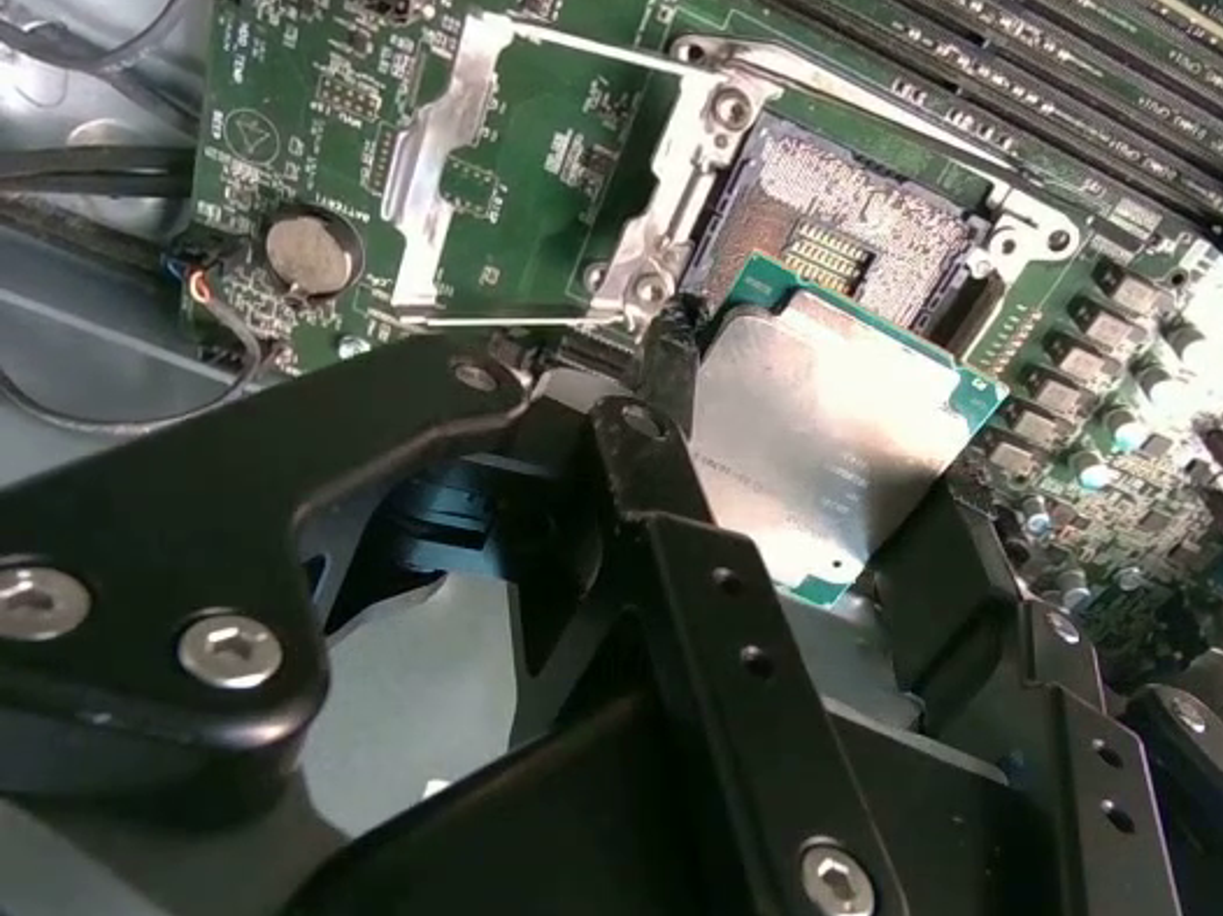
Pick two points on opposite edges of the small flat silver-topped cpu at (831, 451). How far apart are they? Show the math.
Real span: about 4.2 cm
Endpoints: (698, 376), (918, 501)
Span in the image = sqrt((918 - 698)^2 + (501 - 376)^2) = 253 px
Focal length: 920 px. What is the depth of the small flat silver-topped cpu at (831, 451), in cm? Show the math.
Depth = focal length * real span / span in the image = 920 * 4.2 / 253 = 15.3 cm
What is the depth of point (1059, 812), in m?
0.086
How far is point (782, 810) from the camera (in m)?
0.068
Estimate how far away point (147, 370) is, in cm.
22.8
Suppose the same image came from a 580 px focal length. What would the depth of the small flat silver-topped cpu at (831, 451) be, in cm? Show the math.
Depth = focal length * real span / span in the image = 580 * 4.2 / 253 = 9.6 cm
